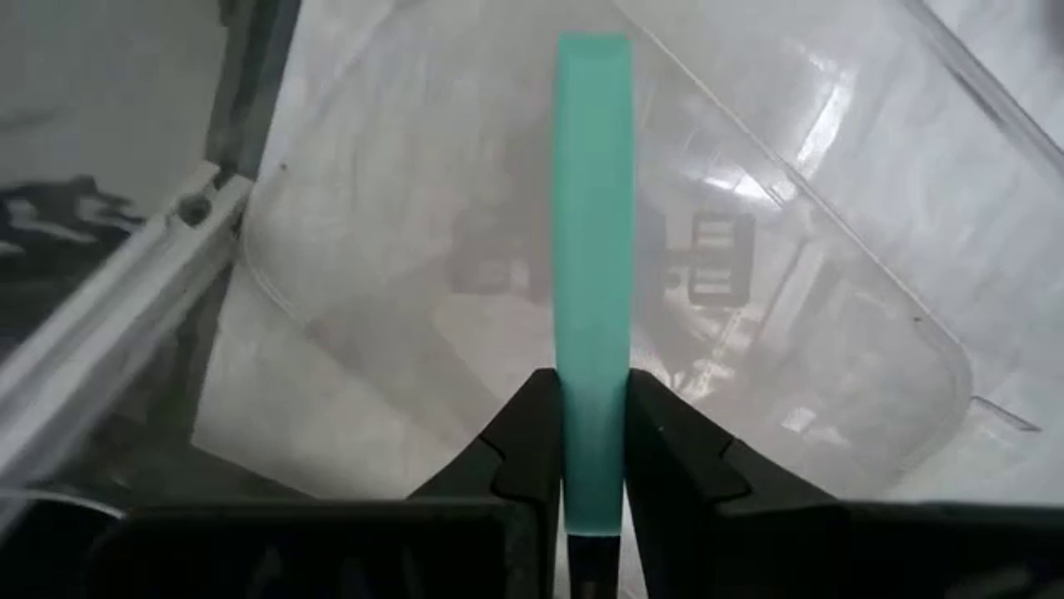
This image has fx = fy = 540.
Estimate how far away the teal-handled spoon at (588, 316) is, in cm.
9.2
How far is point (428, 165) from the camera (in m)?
0.172
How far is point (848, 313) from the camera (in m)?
0.172
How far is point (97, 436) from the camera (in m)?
0.156
